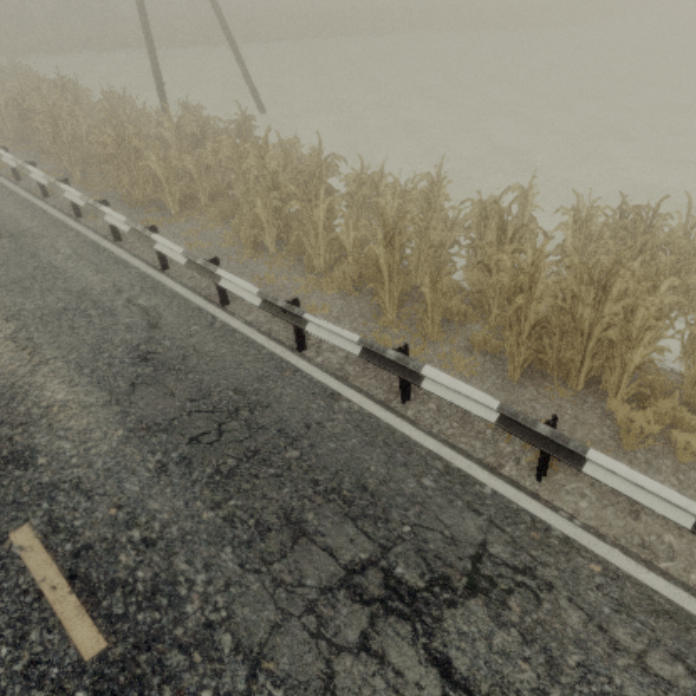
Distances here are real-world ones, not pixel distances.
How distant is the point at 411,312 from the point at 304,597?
5251 mm

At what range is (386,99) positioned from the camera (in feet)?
85.7

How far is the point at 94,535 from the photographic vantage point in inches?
214

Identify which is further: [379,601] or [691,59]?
[691,59]

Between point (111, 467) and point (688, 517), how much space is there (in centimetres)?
581

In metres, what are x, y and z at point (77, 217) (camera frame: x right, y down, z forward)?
(-6.05, -2.95, 13.21)

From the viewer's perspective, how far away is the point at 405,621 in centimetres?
438

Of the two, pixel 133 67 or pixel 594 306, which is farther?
pixel 133 67

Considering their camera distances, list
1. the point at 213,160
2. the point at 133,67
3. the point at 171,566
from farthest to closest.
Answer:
1. the point at 133,67
2. the point at 213,160
3. the point at 171,566

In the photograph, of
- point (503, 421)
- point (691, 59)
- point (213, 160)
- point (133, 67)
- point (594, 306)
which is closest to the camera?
point (503, 421)

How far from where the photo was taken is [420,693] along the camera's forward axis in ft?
12.8

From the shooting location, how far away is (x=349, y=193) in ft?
39.3

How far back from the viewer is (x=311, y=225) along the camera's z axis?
9.80m

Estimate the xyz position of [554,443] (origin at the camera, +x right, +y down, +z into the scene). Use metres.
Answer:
(2.06, 0.95, 5.09)

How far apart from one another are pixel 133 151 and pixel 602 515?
12595mm

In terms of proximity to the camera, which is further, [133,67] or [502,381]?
[133,67]

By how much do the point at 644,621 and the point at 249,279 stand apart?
824cm

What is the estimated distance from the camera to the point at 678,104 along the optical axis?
23354 millimetres

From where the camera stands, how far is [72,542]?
538cm
